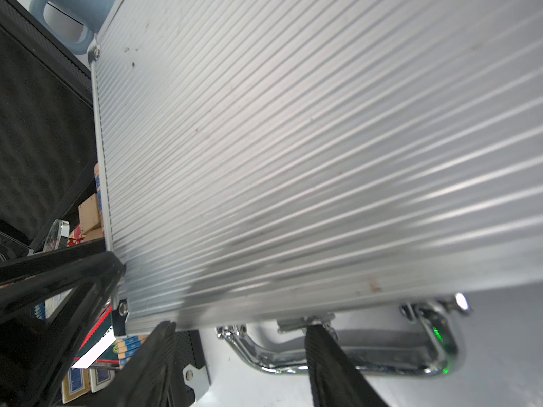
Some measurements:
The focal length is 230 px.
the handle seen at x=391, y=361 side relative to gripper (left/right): right
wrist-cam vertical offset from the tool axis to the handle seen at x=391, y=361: down 16mm
